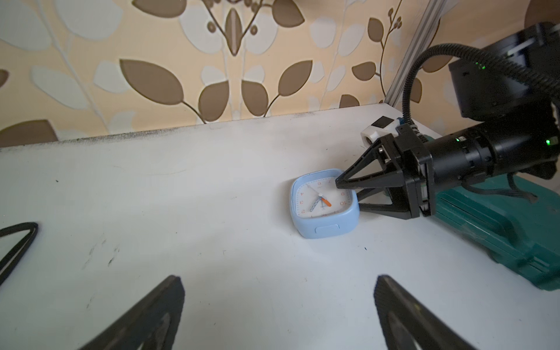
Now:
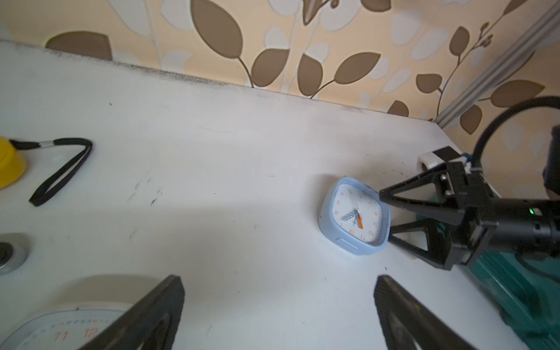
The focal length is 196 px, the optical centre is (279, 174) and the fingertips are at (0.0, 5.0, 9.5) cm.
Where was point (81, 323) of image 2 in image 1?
out of view
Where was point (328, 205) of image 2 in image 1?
[292, 208]
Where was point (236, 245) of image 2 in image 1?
[207, 276]
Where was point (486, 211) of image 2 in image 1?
[420, 149]
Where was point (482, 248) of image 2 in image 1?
[435, 189]
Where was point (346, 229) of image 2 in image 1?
[317, 216]
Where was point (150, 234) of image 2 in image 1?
[110, 295]
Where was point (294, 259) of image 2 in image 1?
[272, 269]
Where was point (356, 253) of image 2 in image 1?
[336, 233]
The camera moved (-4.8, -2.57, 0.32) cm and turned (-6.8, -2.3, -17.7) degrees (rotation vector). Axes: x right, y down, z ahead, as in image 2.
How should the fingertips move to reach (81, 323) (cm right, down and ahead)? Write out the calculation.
In image 1: out of view, so can't triangulate
Estimated depth: about 14.2 cm
Right of the camera: about -14.4 cm
Down from the camera: about 10.1 cm
Offset = (right, down, depth) - fingertips = (-14.4, 10.1, 14.2) - (0.0, 5.0, 9.5) = (-14.4, 5.1, 4.7) cm
Is that point where the fingertips would close? no
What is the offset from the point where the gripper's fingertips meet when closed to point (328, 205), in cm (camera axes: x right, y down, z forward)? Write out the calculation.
In image 1: (292, 208)
Lens distortion: small
With the camera's turn undone = (292, 208) rotated by (6.8, 2.3, 17.7) degrees = (292, 188)
Shift in x = 292 - 328 = -36 px
Pixels from centre = 292 - 279 = 13 px
Depth = (focal length * move right - pixels from centre * move ahead) / shift = (196 * (-4.8) - 13 * 0.32) / (-36) = (-940.8 - 4.16) / (-36) = -944.96 / (-36) = 26.2 cm
Right of the camera: about 6.6 cm
Down from the camera: about 3.8 cm
Offset = (right, down, depth) - fingertips = (6.6, 3.8, 26.2) - (0.0, 5.0, 9.5) = (6.6, -1.2, 16.7) cm
Is that point where the fingertips would close? no
